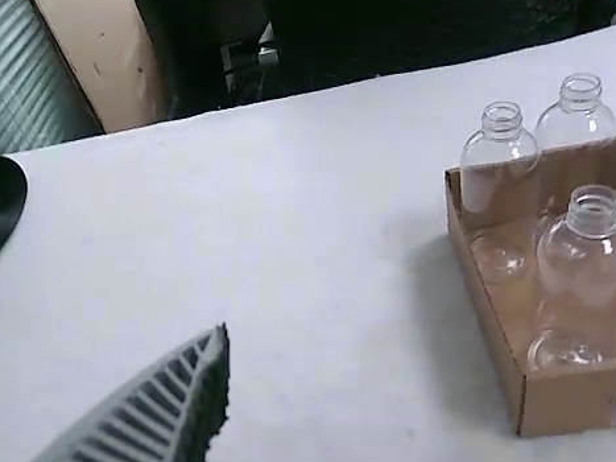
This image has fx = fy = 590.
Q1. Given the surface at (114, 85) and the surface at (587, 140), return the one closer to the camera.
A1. The surface at (587, 140).

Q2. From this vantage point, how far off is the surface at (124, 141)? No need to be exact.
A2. About 55 cm.

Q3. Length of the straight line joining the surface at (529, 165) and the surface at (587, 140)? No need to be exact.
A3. About 4 cm.

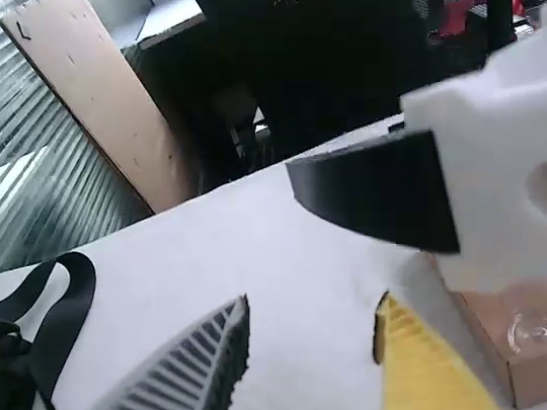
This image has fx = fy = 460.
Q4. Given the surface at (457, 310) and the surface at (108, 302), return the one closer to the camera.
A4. The surface at (457, 310).

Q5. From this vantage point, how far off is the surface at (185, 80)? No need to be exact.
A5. About 166 cm.

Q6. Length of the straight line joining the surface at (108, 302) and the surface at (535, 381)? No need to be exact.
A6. About 39 cm.

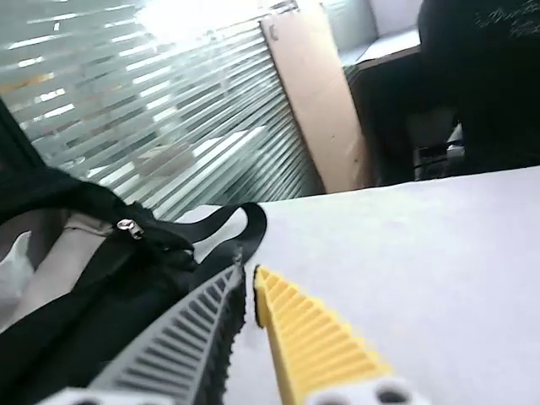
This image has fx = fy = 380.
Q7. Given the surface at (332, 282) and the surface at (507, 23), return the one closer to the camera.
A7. The surface at (332, 282).

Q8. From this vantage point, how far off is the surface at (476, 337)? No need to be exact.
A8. About 26 cm.

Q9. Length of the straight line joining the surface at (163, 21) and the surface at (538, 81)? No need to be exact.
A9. About 67 cm.

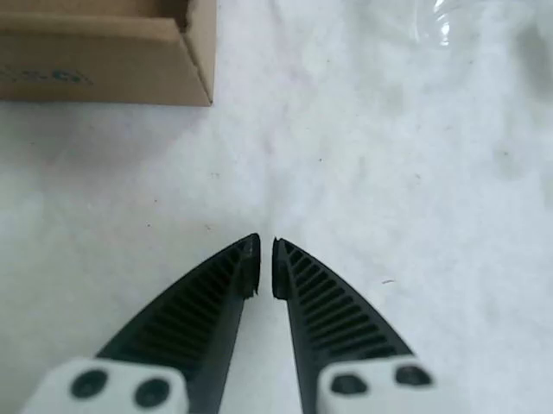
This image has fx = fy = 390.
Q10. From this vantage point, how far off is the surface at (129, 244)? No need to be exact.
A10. About 15 cm.

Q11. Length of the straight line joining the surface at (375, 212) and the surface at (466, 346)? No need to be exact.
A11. About 6 cm.

